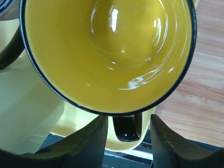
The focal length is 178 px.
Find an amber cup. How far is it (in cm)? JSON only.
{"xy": [105, 47], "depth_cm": 15.0}
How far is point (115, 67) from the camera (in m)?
0.15
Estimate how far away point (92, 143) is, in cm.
9.7
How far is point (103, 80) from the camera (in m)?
0.13
